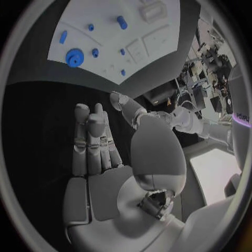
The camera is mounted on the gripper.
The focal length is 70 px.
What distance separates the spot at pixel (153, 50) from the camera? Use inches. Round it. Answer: 9 in
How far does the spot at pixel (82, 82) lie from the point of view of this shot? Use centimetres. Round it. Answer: 29 cm
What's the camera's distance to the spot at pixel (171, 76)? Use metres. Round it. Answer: 0.51 m
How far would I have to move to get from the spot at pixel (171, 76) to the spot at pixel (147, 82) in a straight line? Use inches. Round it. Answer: 10 in
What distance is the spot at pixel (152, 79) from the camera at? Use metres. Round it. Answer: 0.51 m
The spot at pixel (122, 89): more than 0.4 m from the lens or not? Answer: yes
